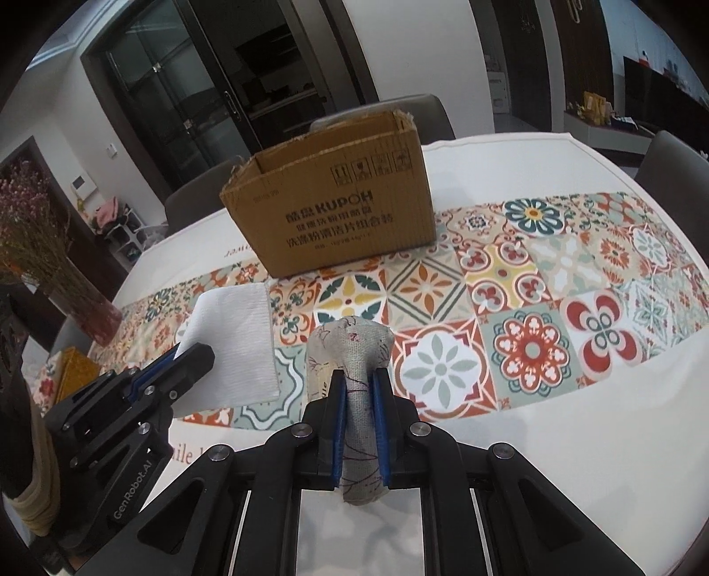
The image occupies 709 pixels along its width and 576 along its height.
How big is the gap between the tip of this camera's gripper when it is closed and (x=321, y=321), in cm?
19.0

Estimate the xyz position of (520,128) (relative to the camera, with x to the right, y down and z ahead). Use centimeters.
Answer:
(175.1, -191.9, 211.0)

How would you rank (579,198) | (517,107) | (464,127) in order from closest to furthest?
(579,198), (464,127), (517,107)

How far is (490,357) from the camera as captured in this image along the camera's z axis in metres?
0.226

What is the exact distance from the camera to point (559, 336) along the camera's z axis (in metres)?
0.212

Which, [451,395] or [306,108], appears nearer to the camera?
[451,395]

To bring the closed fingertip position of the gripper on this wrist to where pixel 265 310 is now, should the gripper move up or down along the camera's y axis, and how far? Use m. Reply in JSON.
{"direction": "up", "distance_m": 0.033}

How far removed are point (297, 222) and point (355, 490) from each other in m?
0.280

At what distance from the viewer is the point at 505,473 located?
52mm

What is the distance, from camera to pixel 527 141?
1.505 ft

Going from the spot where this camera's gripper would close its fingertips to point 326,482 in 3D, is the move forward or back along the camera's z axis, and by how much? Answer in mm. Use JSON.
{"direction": "back", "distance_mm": 69}

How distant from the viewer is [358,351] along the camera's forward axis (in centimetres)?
11.6

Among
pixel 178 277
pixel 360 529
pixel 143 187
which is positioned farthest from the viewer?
pixel 143 187

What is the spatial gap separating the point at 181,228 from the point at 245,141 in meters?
0.906

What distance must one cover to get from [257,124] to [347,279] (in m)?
3.483

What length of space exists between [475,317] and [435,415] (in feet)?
0.345

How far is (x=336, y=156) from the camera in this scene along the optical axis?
24.1cm

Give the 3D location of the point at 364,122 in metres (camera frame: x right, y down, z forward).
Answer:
(0.009, -0.263, 0.330)

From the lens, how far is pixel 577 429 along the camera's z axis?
15.7 cm

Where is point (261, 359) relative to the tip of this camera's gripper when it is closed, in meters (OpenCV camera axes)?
(-0.062, -0.003, 0.032)

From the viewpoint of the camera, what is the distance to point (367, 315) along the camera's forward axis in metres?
0.299

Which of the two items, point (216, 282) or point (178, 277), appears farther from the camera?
point (178, 277)

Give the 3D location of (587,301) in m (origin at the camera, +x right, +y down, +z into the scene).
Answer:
(0.247, -0.005, 0.219)

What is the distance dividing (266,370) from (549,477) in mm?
231

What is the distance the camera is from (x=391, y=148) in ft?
0.769

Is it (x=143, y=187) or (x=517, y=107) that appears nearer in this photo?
(x=143, y=187)

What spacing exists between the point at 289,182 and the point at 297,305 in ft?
0.501
